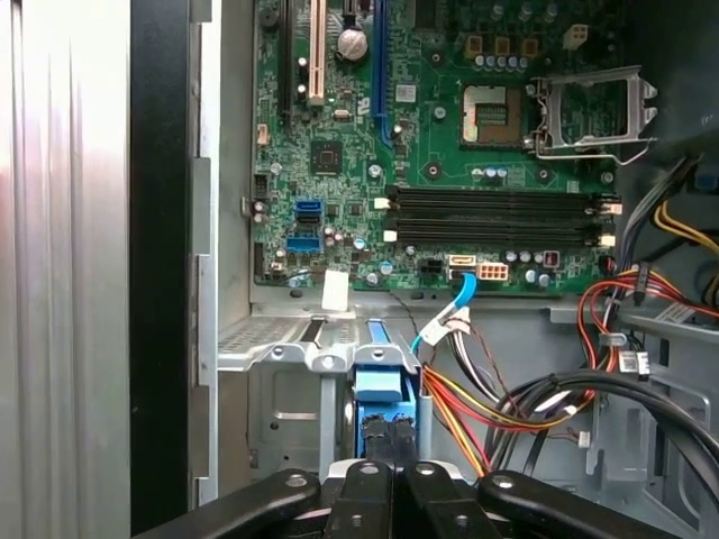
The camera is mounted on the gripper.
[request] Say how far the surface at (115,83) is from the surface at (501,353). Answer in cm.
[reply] 33.3
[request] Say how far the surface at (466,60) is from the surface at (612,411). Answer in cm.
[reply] 24.1
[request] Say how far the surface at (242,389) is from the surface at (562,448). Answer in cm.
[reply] 23.2
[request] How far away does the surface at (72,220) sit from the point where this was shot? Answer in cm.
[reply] 31.2
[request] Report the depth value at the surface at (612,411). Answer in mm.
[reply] 263
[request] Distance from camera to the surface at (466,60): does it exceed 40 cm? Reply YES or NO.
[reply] NO
